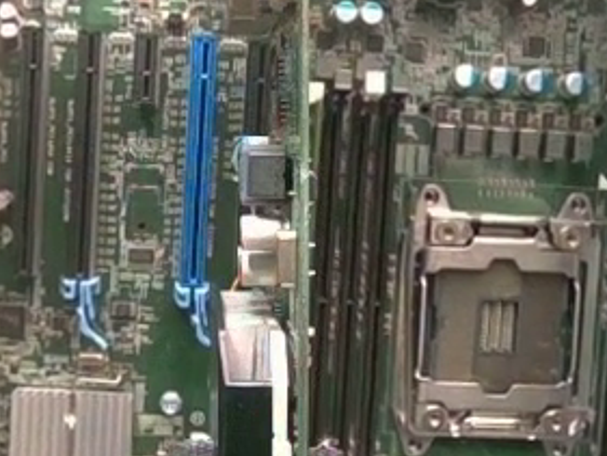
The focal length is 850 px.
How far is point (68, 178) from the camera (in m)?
0.313
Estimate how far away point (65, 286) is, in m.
0.306
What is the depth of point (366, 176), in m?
0.313
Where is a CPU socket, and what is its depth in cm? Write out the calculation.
Pixel: (495, 288)
Opposite edges: (491, 439), (501, 214)
Span in pixels = √((501 − 491)² + (439 − 214)²) = 225 px
Real span ≈ 8.5 cm
Distance from the camera = focal length × real span ÷ span in pixels = 850 × 8.5 ÷ 225 = 32.1 cm
